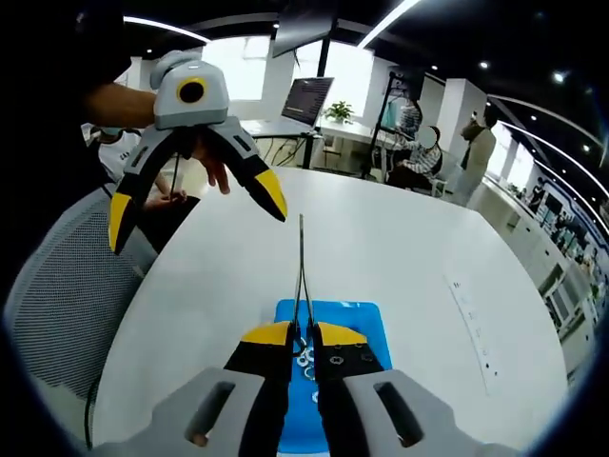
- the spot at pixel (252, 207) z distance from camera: 45 cm
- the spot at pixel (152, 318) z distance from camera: 20 cm
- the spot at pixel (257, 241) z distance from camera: 36 cm
